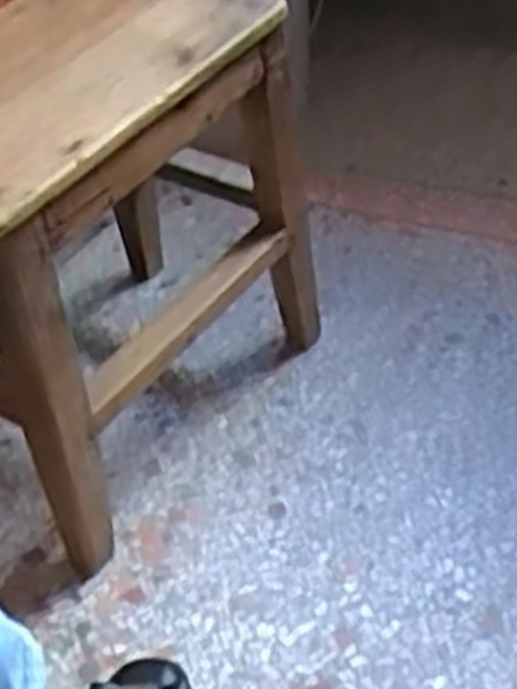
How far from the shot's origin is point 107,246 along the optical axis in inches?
47.12

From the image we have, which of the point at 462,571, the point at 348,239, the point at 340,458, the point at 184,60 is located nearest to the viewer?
the point at 184,60

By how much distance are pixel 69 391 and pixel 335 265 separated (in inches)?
18.12

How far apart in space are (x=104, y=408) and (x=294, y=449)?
21.4 centimetres

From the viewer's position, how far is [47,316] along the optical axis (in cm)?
69.1

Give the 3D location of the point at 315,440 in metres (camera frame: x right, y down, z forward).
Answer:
(0.049, 0.082, 0.951)

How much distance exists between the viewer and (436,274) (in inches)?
43.36

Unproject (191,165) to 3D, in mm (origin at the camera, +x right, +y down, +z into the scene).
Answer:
(-60, -161, 968)

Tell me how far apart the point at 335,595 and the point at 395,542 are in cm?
6.7

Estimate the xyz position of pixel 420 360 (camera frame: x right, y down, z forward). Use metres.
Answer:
(0.149, 0.014, 1.013)

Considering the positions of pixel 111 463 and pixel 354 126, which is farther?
pixel 354 126

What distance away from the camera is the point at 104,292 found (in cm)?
110.5

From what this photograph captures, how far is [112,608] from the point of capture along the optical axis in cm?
84.2

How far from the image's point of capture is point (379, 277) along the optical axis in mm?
1108

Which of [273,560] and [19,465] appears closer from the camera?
[273,560]

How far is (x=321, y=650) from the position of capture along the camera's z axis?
79.9 cm

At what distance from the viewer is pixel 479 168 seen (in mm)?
1245

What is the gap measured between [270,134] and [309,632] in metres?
0.379

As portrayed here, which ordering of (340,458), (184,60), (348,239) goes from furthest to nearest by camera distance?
(348,239), (340,458), (184,60)

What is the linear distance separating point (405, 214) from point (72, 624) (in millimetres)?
579

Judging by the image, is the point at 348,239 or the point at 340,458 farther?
the point at 348,239

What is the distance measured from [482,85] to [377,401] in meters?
0.564

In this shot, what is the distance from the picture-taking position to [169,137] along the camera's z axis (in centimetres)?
74.7
